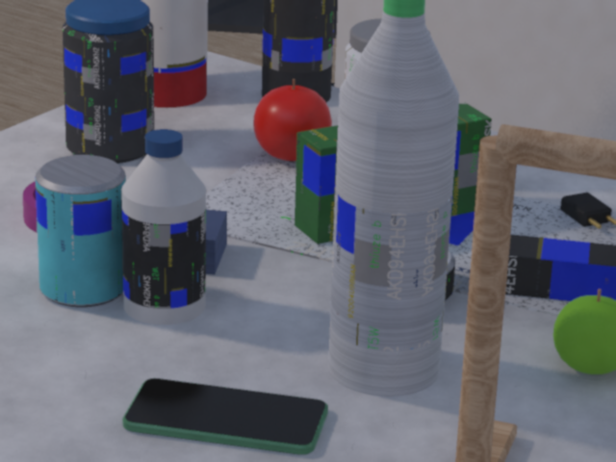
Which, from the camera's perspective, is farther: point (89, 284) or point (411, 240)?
point (89, 284)

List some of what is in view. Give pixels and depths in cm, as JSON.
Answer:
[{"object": "phone", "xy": [226, 416], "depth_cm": 132.0}, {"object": "bottle", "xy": [164, 235], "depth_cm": 142.6}]

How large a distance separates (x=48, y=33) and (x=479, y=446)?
3565mm

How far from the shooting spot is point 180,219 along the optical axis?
1424 mm

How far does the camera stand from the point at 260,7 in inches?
113.29

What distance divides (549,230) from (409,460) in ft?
1.38

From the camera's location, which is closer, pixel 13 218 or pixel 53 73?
pixel 13 218

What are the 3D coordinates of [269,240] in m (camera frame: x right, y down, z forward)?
(-0.035, 0.008, 1.607)

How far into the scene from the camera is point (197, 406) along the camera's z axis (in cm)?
133.1

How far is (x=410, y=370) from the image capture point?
4.473 ft

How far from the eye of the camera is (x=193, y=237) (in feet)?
4.72

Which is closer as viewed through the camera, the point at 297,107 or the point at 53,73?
the point at 297,107

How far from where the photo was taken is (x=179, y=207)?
4.656 ft

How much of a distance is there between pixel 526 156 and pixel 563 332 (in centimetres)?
29.6

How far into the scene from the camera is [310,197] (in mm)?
1595

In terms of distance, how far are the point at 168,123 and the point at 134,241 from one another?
43.7 cm

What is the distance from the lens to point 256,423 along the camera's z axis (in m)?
1.31

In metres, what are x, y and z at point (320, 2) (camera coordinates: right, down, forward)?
(0.014, -0.239, 1.865)
